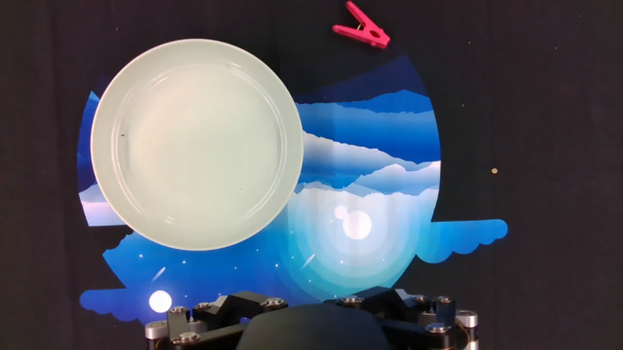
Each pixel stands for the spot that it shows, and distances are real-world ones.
What's the straight distance from point (543, 108) over to point (296, 290)? Roughly is fine. Answer: 311 mm
Say the depth of point (392, 140). Roughly is fine. Answer: 446 mm
Roughly how far is point (128, 240) from point (392, 140) in the actual scene? Roughly is fine. Answer: 285 mm
Find the distance between point (116, 284) and point (248, 228). Roughly is fine. Answer: 150 mm
